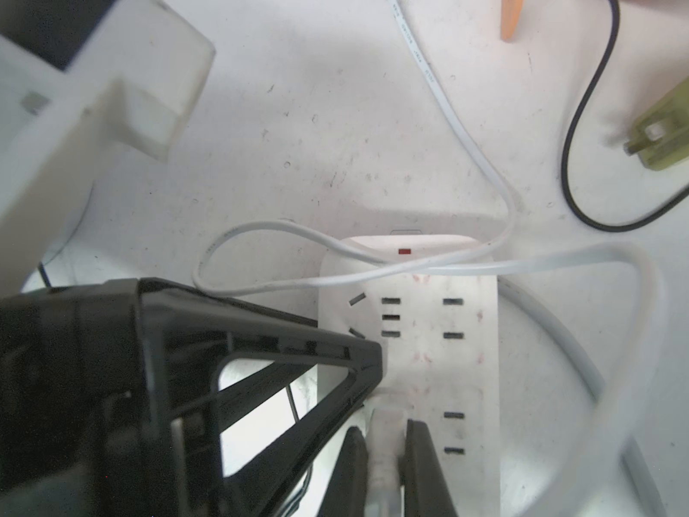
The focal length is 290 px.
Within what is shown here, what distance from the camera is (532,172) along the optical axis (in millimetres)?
147

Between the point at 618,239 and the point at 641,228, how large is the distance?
0.012 m

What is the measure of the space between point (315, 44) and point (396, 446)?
0.628 ft

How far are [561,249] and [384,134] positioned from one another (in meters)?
0.105

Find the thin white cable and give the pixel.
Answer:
(465,148)

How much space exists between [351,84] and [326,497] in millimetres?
175

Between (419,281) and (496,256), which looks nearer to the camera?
(419,281)

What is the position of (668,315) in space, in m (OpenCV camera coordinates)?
(0.151, 0.025, 0.132)

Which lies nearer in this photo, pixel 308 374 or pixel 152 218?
pixel 308 374

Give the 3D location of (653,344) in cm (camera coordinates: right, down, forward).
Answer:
(14.3, 3.7, 13.1)

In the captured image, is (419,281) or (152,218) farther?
(152,218)

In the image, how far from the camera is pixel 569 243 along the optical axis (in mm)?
141

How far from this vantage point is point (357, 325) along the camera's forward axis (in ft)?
0.395

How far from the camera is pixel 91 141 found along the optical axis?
70mm

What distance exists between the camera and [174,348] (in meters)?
0.064

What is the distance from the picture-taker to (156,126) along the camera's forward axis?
0.075 m

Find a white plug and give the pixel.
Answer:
[385, 414]

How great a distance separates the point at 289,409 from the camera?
149 mm

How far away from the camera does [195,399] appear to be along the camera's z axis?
0.066 metres
